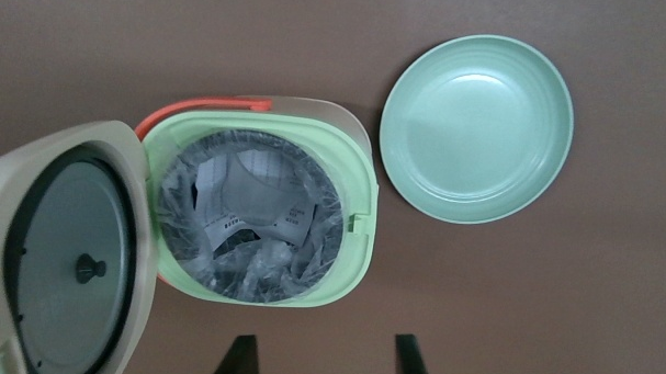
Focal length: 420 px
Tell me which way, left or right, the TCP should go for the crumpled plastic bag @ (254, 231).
The crumpled plastic bag @ (254, 231)? left.
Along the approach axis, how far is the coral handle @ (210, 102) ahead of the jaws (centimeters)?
I'd say 17.7 cm.
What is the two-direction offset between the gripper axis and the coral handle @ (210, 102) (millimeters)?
The gripper should go 101 mm to the left and 104 mm up.
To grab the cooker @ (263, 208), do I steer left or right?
Pretty sure it's left.
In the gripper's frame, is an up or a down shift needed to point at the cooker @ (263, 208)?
In the tool frame, pointing straight at the cooker @ (263, 208) requires the gripper to move up.
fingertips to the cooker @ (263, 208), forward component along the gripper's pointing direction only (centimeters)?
Still 19.3 cm.
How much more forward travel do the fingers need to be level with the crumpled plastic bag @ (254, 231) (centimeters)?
19.5 cm ahead.
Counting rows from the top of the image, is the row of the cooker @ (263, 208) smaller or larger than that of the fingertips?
The row number is smaller for the cooker @ (263, 208).
